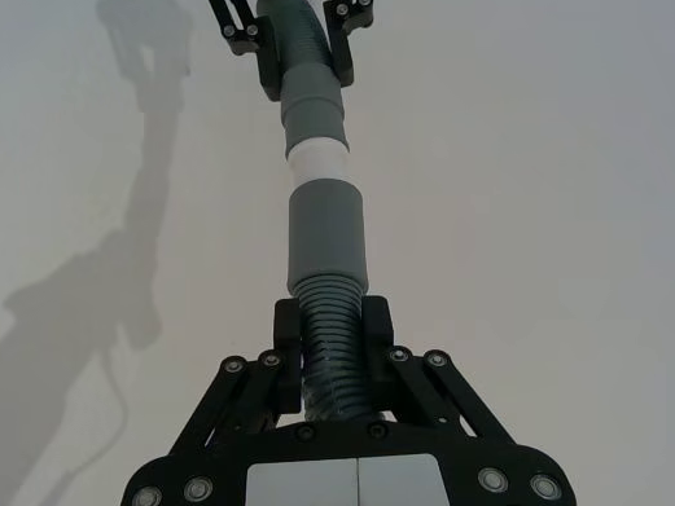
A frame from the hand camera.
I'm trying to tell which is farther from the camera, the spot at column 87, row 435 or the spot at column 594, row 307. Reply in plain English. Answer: Ranking the spot at column 87, row 435 and the spot at column 594, row 307 by depth, the farther comes out as the spot at column 594, row 307.
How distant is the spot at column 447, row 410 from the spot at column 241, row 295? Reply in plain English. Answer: The distance from the spot at column 241, row 295 to the spot at column 447, row 410 is 0.249 metres.
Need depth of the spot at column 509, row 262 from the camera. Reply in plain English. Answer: Judging by eye, the spot at column 509, row 262 is 0.477 metres from the camera.
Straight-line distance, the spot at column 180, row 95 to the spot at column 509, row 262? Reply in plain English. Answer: A string stretched from the spot at column 180, row 95 to the spot at column 509, row 262 would measure 0.319 metres.
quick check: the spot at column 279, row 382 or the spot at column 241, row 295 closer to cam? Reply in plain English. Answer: When the spot at column 279, row 382 and the spot at column 241, row 295 are compared by distance to the camera, the closer is the spot at column 279, row 382.
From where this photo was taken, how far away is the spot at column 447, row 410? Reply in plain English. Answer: The spot at column 447, row 410 appears at a camera distance of 0.138 metres.
